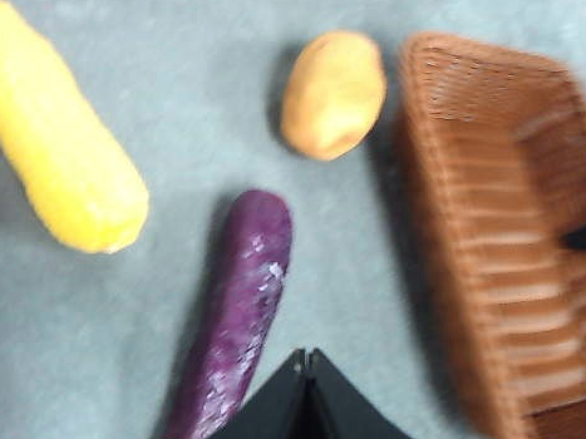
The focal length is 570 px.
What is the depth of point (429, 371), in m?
0.37
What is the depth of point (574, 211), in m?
0.43
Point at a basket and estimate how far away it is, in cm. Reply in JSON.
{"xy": [569, 376], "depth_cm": 40.8}
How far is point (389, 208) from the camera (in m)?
0.40
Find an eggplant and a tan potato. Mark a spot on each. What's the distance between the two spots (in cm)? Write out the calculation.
Eggplant: pixel (245, 290), depth ~ 27.9 cm
Tan potato: pixel (335, 94), depth ~ 32.7 cm
Offset across the image ~ 11.9 cm
Depth offset = 32.7 - 27.9 = 4.8 cm
Distance = sqrt(offset across the image**2 + depth offset**2) = sqrt(11.9**2 + 4.8**2) = 12.8 cm
